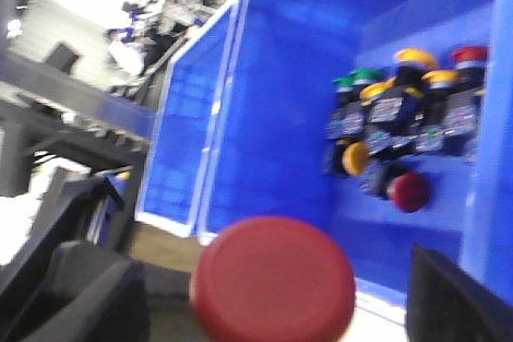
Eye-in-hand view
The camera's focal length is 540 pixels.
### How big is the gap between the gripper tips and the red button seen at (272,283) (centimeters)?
0.4 cm.

